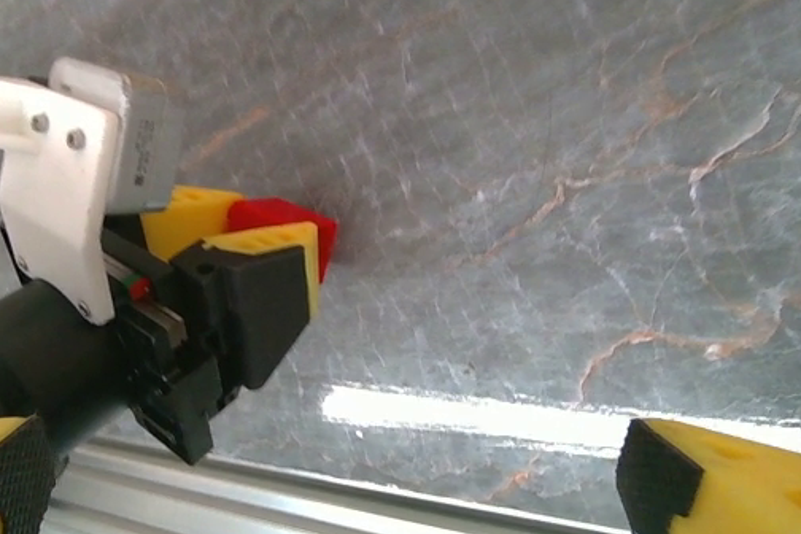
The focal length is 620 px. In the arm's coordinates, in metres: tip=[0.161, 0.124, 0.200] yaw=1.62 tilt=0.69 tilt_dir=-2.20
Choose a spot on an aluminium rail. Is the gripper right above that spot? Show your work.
Aluminium rail: at (339, 514)
Spot straight below the gripper: (583, 283)
Gap right in the image ~ -0.115 m
Gap up in the image ~ -0.128 m
Image right, in the arm's axes = (cos(yaw), sin(yaw)) = (cos(1.62), sin(1.62)) = (-0.049, 0.999)
Image up, in the arm's axes = (-sin(yaw), cos(yaw)) = (-0.999, -0.049)
Move = gap right * image right + gap up * image up = -0.115 * (-0.049, 0.999) + (-0.128) * (-0.999, -0.049) = (0.134, -0.109) m
Target = tip + move = (0.161, 0.124) + (0.134, -0.109) = (0.295, 0.015) m
Length of the move = sqrt(0.134**2 + (-0.109)**2) = 0.173 m
Lined up (within 0.02 m)? 0.173 >= 0.02, so no
